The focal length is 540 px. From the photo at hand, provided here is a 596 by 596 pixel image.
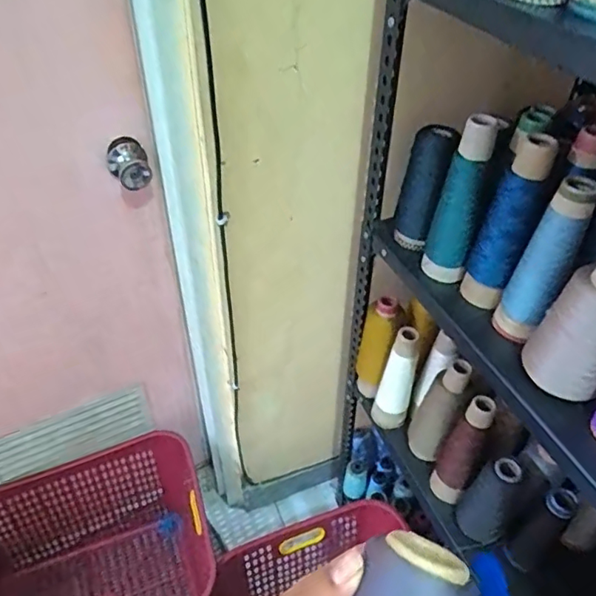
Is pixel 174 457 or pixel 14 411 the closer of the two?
pixel 14 411

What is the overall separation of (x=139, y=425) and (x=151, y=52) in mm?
807

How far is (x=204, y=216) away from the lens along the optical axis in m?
0.833

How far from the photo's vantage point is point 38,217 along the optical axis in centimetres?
86.5

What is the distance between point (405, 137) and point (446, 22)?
165 mm

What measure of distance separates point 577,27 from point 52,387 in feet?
3.661

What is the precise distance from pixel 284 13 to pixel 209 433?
86.8 cm

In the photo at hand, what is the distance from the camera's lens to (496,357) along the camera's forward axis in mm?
712

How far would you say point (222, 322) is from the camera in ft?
3.180

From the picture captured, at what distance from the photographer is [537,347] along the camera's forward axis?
0.618 meters

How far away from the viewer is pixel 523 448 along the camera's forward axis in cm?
84.7

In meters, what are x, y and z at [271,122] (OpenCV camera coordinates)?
(-0.037, -0.248, 0.761)

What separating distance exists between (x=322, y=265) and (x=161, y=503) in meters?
0.777

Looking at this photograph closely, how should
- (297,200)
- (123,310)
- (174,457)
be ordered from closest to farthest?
(297,200) < (123,310) < (174,457)

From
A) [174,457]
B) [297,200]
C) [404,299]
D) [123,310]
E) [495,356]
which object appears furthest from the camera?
[174,457]

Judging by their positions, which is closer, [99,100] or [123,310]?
[99,100]

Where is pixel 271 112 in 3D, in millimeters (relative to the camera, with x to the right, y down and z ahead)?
(-38, -258, 751)

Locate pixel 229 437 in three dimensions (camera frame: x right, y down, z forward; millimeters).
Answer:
(-152, 310, 1197)

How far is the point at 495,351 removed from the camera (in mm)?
712

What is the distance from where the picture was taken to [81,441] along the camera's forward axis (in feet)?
3.797

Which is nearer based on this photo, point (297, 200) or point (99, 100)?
point (99, 100)

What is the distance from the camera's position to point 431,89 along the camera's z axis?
78.8 centimetres

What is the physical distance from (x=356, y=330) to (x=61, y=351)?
0.611m
